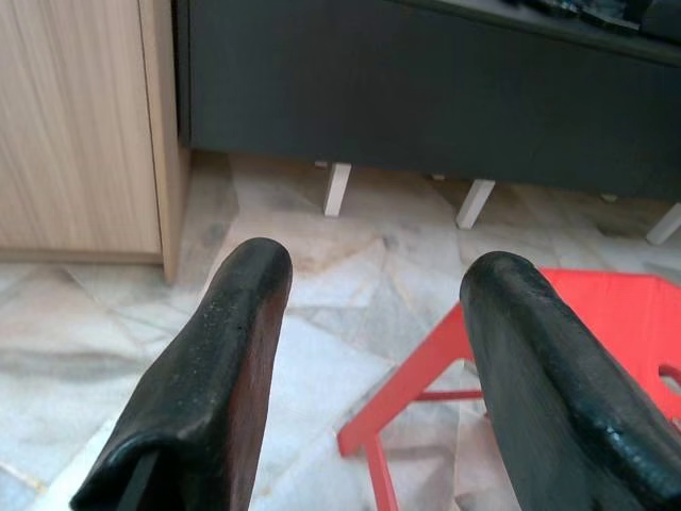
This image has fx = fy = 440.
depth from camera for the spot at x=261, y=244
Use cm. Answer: That's 10.2 cm.
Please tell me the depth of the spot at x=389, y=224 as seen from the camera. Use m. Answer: Its depth is about 1.146 m.
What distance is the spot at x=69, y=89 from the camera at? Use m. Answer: 0.560 m.
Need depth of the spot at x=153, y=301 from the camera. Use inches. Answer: Somewhere near 31.5 in.
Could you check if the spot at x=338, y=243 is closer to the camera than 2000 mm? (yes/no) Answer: yes
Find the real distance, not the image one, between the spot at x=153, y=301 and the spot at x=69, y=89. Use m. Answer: Around 0.387 m, point to point.
